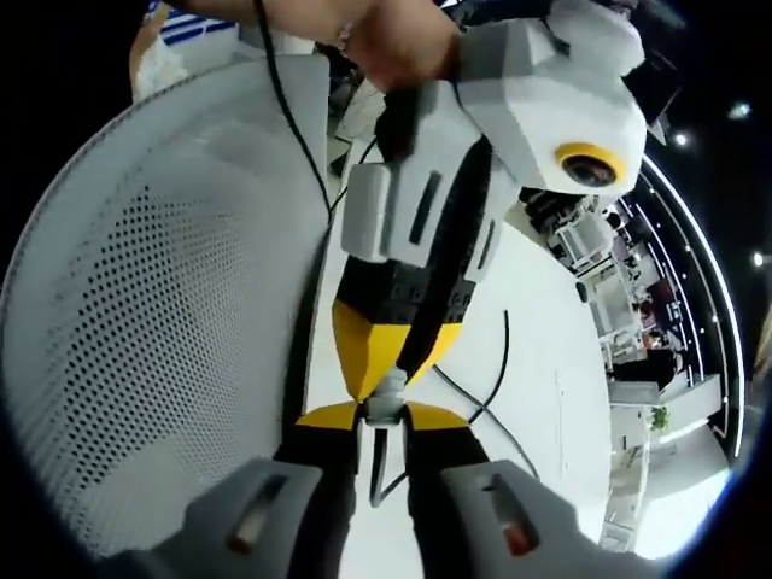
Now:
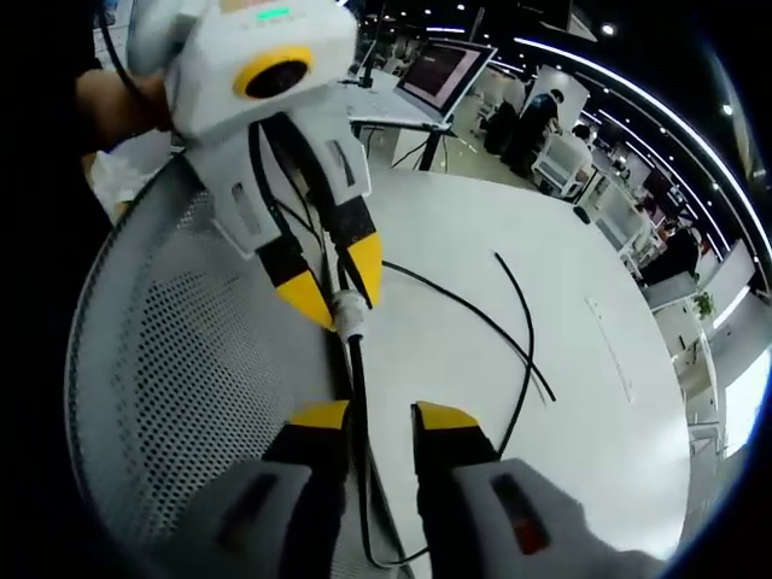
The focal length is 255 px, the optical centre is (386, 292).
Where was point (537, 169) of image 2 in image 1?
[560, 235]
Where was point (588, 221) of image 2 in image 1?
[584, 300]
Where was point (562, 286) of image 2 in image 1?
[541, 353]
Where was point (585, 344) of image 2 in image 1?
[541, 415]
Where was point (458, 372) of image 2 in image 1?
[417, 398]
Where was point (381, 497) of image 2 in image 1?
hidden
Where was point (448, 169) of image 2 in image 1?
hidden
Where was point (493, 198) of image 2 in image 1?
[511, 244]
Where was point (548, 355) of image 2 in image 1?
[504, 413]
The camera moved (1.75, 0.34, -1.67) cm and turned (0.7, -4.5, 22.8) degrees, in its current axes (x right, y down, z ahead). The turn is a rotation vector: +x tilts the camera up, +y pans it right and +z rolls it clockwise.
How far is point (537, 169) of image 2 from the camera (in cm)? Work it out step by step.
Same point in image 1: (560, 235)
Lens distortion: too large to triangulate
Estimated depth ≈ 210.6 cm
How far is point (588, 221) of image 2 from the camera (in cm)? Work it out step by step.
Same point in image 1: (584, 300)
Lens distortion: too large to triangulate
Estimated depth ≈ 79.2 cm
